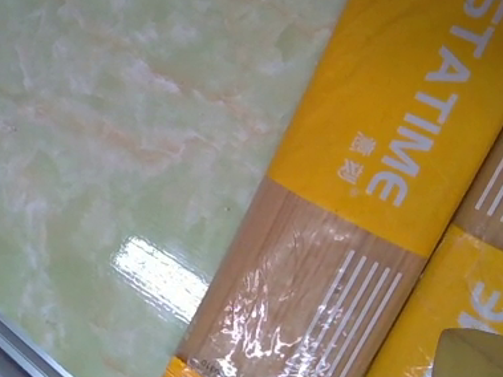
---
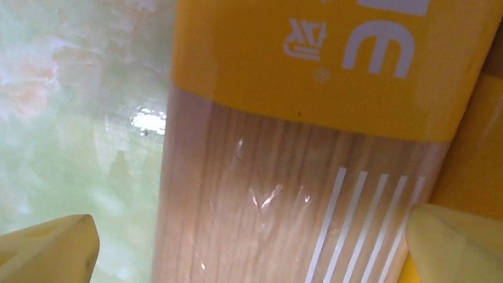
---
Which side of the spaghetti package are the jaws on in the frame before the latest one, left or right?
left
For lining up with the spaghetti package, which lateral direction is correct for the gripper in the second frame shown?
right
